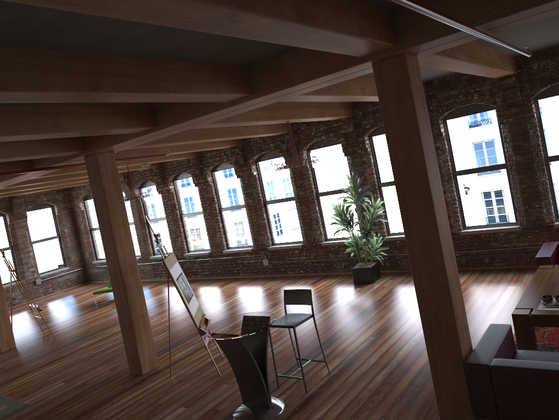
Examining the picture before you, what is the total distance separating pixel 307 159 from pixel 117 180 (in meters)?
2.81

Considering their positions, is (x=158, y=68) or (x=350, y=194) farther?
(x=350, y=194)

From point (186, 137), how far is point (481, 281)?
5.27 m

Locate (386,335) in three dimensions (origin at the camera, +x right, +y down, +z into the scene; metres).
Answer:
(1.39, 1.92, 6.28)

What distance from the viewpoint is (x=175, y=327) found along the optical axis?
8.61m

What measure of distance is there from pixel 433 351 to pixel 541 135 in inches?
203

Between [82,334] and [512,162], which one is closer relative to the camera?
[512,162]

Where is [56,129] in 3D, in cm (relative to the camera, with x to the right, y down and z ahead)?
(-210, -54, 455)

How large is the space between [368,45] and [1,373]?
7.98 metres

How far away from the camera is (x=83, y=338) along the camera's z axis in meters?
9.11

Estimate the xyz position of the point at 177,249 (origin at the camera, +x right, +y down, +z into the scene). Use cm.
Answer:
(-277, 168, 1310)

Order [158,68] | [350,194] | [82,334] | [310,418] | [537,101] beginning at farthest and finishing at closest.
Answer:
[82,334] > [350,194] > [537,101] > [310,418] > [158,68]

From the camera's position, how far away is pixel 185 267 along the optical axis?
1300 centimetres

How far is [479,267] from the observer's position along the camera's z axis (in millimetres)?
8443

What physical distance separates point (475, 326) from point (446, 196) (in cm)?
309

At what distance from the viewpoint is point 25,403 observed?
4894mm

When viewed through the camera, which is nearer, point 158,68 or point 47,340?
point 158,68

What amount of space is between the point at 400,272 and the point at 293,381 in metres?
4.45

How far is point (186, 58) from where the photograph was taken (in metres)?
3.89

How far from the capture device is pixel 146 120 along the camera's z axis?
17.7 ft

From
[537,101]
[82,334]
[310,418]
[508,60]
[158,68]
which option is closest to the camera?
[158,68]

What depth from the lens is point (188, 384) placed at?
598 centimetres

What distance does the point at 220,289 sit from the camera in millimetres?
10962
